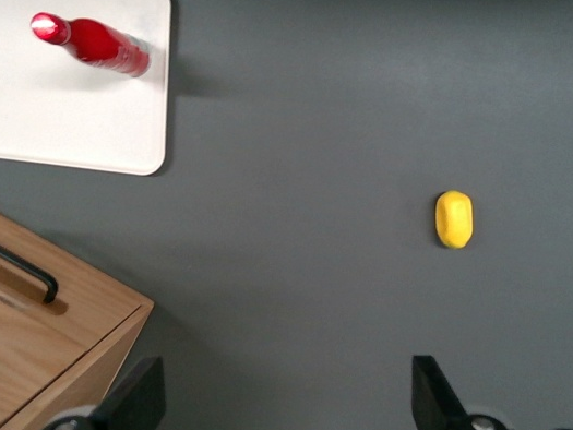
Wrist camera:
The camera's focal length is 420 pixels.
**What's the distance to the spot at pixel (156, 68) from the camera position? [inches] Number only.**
23.7

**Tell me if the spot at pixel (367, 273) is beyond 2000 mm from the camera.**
No.

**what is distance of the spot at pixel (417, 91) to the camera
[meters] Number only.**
0.575

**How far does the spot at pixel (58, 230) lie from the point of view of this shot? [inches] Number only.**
26.3

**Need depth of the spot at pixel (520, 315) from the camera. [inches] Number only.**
24.6

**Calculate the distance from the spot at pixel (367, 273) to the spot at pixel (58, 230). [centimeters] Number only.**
48.1

